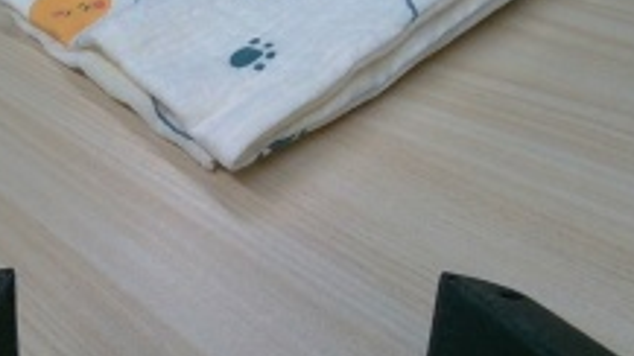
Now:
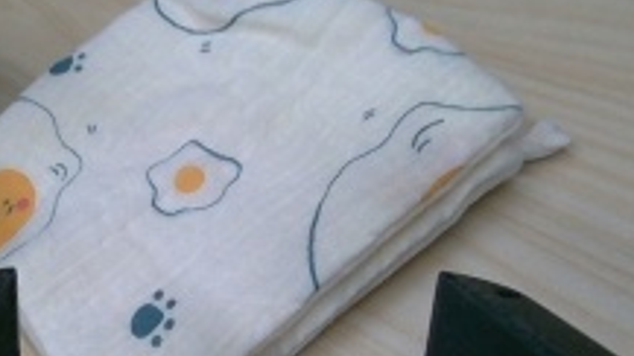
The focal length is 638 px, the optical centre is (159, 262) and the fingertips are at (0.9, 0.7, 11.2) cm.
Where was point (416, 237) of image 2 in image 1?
out of view
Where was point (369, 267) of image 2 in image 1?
[458, 9]
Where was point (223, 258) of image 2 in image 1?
[317, 9]
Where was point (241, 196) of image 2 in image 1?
out of view
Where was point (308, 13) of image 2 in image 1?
out of view
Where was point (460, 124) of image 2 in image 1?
out of view
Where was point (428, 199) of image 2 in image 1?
out of view
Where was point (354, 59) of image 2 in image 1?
out of view
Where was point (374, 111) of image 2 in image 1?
out of view
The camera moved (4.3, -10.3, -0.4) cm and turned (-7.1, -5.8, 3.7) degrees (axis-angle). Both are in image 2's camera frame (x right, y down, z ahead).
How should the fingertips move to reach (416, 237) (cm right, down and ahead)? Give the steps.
Match in image 1: out of view, so can't triangulate
Depth ≈ 17.0 cm
Right of the camera = (x − centre x) × depth / focal length = (416 − 159) × 17.0 / 638 = 6.8 cm
Down from the camera = (y − centre y) × depth / focal length = (237 − 262) × 17.0 / 638 = -0.7 cm
From the fingertips = (right, down, depth) − fingertips = (6.8, -0.7, 17.0) − (0.9, 0.7, 11.2) = (5.9, -1.4, 5.8) cm
Is that point where the fingertips would close? no
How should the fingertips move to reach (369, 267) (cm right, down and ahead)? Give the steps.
Match in image 1: (458, 9)
Lens distortion: small
With the camera's turn undone = (458, 9) rotated by (7.1, 5.8, -3.7) degrees = (542, -129)
Parallax in y = -129 − 267 = -396 px
Pixels from centre = -129 − 262 = -391 px
Depth = (focal length × move down − pixels from centre × move ahead) / parallax = (638 × (-10.3) − (-391) × (-0.4)) / (-396) = (-6571.4 − 156.4) / (-396) = -6727.8 / (-396) = 17.0 cm
Right of the camera = (x − centre x) × depth / focal length = (369 − 159) × 17.0 / 638 = 5.6 cm
Down from the camera = (y − centre y) × depth / focal length = (267 − 262) × 17.0 / 638 = 0.1 cm
From the fingertips = (right, down, depth) − fingertips = (5.6, 0.1, 17.0) − (0.9, 0.7, 11.2) = (4.7, -0.6, 5.8) cm
Is that point where the fingertips would close? no
